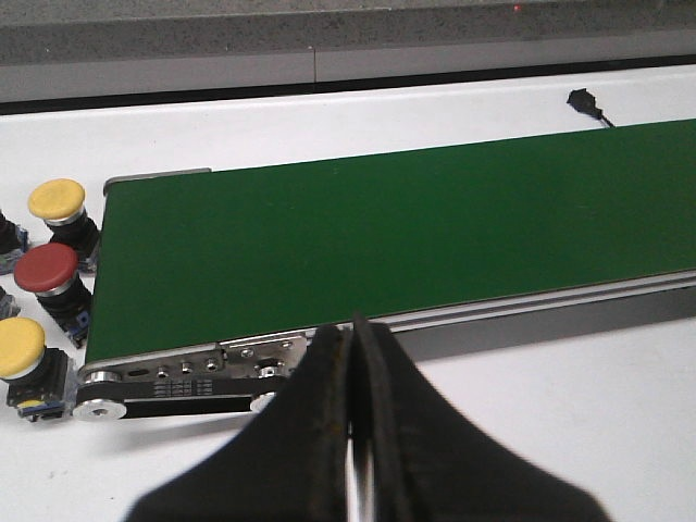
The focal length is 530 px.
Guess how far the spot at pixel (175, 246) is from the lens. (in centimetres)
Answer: 36.7 centimetres
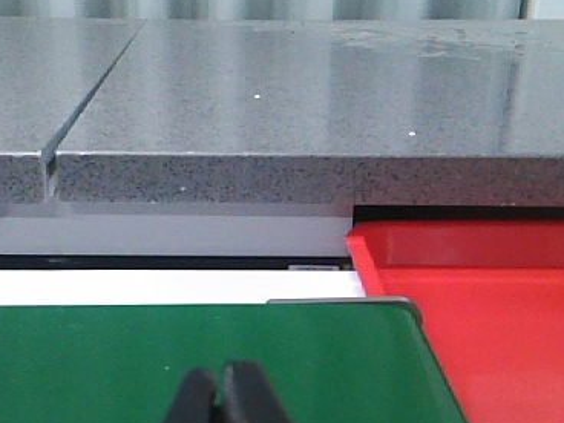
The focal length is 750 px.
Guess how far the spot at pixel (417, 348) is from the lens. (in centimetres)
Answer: 35.8 centimetres
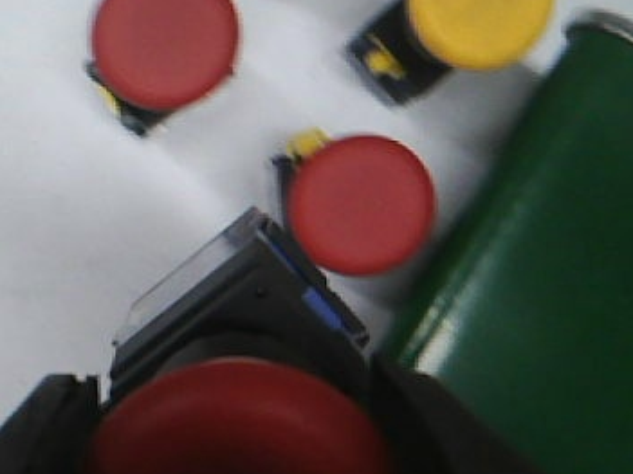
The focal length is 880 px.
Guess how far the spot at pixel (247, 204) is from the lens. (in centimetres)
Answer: 30.0 centimetres
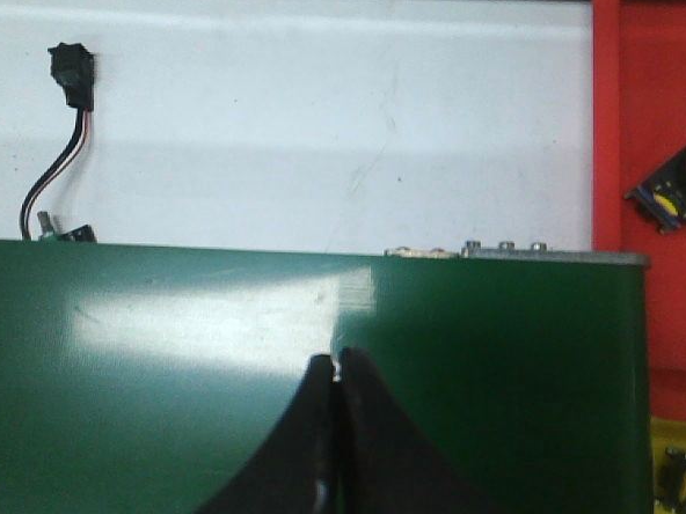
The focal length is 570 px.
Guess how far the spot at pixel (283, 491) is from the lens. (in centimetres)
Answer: 6.8 centimetres
